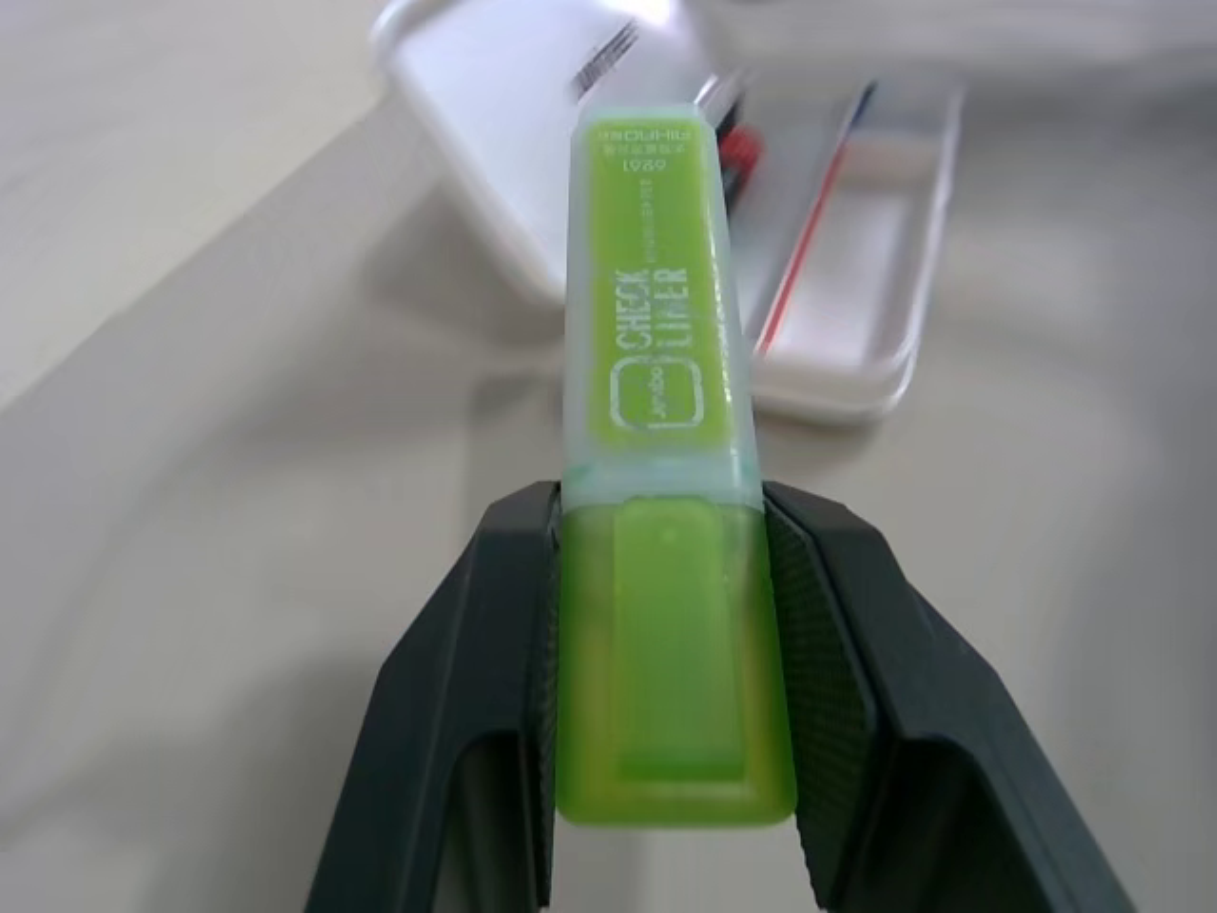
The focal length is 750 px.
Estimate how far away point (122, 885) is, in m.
0.12
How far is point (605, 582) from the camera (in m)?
0.08
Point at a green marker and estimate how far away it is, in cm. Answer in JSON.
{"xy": [674, 733], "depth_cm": 7.4}
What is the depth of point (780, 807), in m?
0.07
